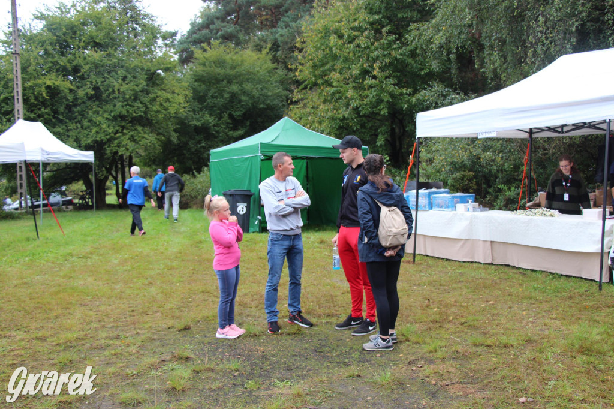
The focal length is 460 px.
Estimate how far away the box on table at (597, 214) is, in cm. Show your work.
Opposite edges: (582, 214), (608, 214)
True size ≈ 34.8 cm
Size in pixels = 608 - 582 = 26 px
Depth = focal length · true size / size in pixels = 460 · 34.8 / 26 = 615.7 cm
